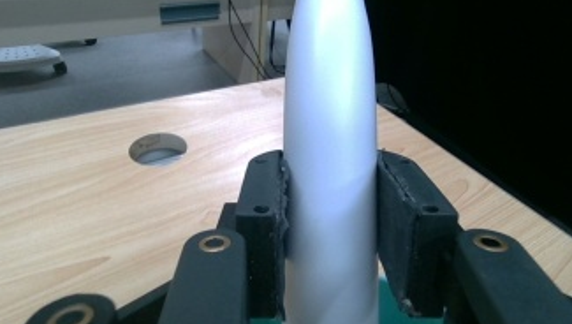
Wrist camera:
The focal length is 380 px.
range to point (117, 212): 274 mm
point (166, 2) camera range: 1180 mm
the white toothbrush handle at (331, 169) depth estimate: 92 mm
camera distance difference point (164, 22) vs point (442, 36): 305 mm
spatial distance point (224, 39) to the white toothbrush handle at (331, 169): 1615 mm
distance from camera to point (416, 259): 77 mm
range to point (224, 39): 1600 mm
